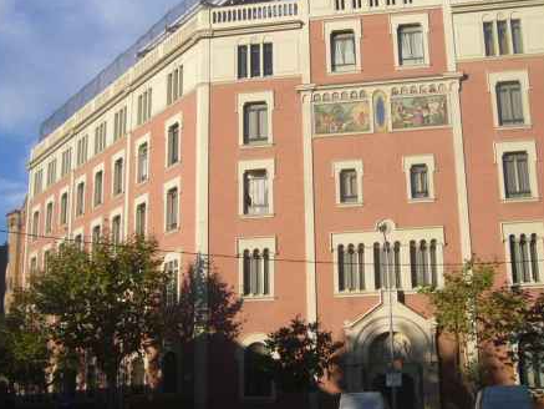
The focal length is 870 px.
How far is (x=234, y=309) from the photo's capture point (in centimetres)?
4205

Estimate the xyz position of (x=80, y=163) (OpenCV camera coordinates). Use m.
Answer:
(-12.95, -2.73, 58.65)

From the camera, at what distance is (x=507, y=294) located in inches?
1448

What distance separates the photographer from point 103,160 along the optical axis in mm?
55103

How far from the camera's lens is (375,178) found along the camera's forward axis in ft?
137

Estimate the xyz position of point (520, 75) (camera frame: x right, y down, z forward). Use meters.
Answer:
(12.11, -6.27, 42.38)

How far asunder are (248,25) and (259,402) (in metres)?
19.0

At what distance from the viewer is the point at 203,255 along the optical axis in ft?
140

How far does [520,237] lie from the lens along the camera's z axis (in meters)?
40.4

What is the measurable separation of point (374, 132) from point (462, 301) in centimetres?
1015

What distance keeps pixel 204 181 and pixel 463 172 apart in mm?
12713

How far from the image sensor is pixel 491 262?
38.9 m

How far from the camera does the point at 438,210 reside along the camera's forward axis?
135 ft

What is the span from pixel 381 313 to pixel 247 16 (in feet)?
56.5

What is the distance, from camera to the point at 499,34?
142 ft

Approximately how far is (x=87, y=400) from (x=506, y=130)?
2798 cm

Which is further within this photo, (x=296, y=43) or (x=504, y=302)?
(x=296, y=43)

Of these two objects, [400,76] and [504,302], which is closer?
[504,302]

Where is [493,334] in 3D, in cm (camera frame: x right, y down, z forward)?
(941, 553, 3710)

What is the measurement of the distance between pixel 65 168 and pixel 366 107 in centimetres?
2683
